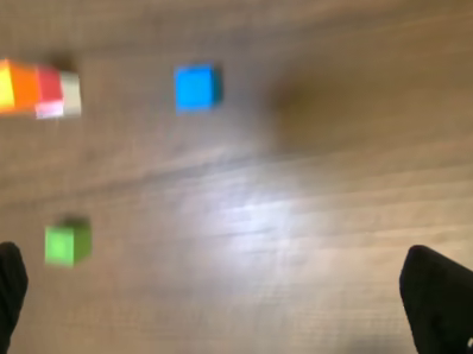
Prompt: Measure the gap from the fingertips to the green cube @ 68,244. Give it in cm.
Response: I estimate 24 cm.

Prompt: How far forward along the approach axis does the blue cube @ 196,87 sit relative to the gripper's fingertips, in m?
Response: It's 0.19 m.

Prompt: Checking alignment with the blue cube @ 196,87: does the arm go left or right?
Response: Should be left.

